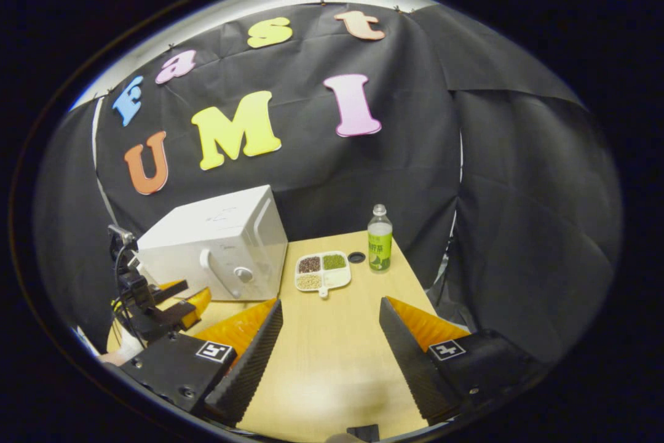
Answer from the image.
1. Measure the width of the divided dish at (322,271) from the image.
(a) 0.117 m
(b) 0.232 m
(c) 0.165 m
(c) 0.165 m
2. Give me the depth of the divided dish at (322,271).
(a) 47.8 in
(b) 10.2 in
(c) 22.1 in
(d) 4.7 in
(c) 22.1 in
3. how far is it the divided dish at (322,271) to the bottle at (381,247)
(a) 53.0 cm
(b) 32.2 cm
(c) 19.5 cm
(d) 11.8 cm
(c) 19.5 cm
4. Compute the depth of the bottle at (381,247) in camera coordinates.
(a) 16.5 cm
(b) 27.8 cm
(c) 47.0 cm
(c) 47.0 cm
